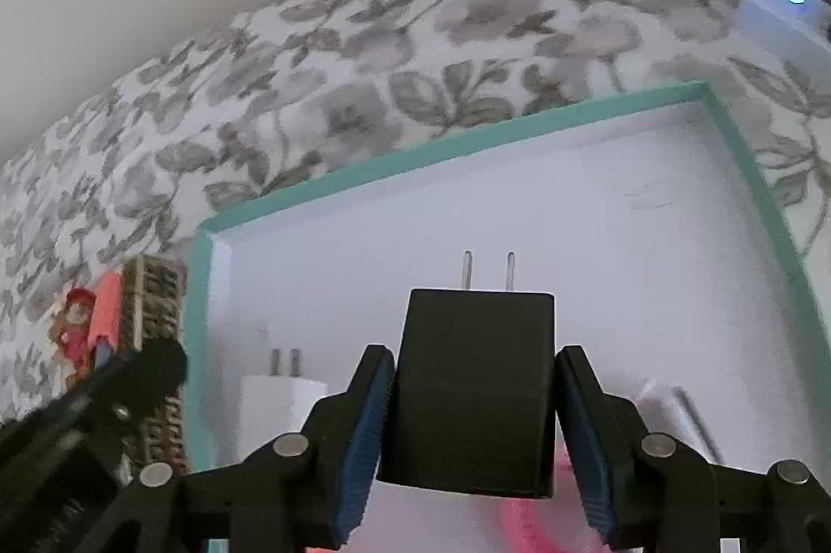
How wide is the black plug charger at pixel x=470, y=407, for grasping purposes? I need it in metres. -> 0.038m or so.
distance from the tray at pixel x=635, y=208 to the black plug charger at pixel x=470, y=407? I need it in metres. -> About 0.146m.
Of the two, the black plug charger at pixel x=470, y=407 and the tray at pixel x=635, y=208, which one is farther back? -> Looks like the tray.
